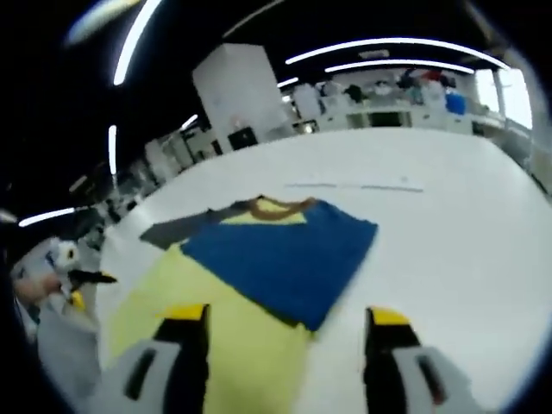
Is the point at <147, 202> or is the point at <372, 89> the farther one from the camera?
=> It would be the point at <372, 89>.
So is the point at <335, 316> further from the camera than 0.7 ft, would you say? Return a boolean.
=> false
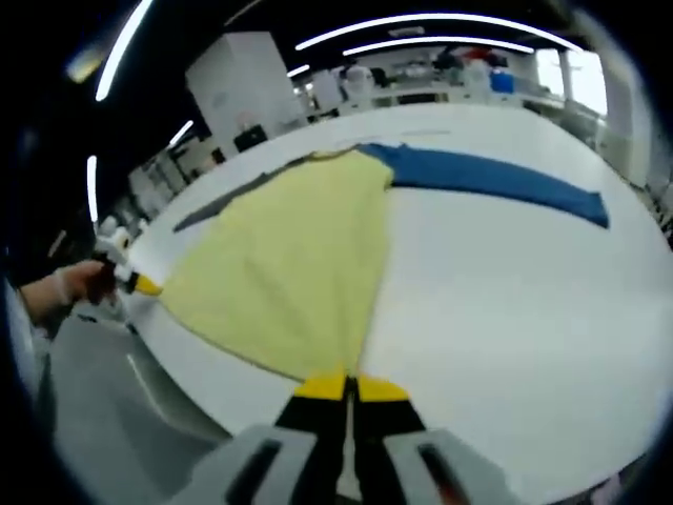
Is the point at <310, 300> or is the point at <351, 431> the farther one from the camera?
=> It would be the point at <310, 300>.
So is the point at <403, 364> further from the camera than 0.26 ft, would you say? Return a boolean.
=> true
